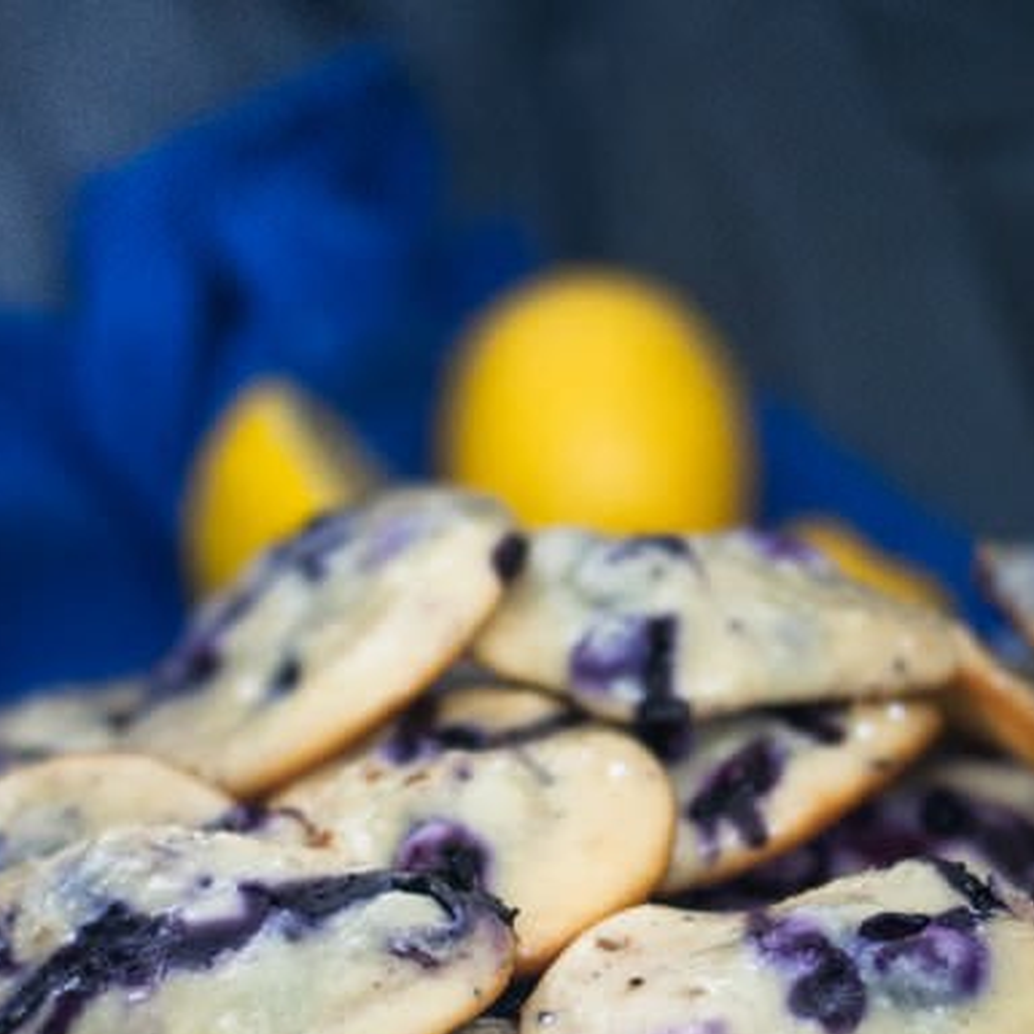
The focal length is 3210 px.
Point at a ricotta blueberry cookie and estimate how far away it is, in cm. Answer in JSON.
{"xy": [216, 962], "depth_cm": 35.7}
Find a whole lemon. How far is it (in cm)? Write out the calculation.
Position in the image: (599, 407)
Endpoints: (451, 362), (752, 459)
Apparent size = √((752 - 451)² + (459 - 362)²) = 316 px
True size ≈ 6.0 cm
Depth = focal length · true size / apparent size = 3210 · 6.0 / 316 = 60.9 cm
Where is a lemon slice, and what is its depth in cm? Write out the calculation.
Position in the image: (265, 477)
Endpoints: (184, 569), (329, 413)
Apparent size = √((329 - 184)² + (569 - 413)²) = 213 px
True size ≈ 3.9 cm
Depth = focal length · true size / apparent size = 3210 · 3.9 / 213 = 58.8 cm
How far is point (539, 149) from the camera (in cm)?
73.4
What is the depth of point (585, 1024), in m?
0.351
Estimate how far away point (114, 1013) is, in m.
0.356
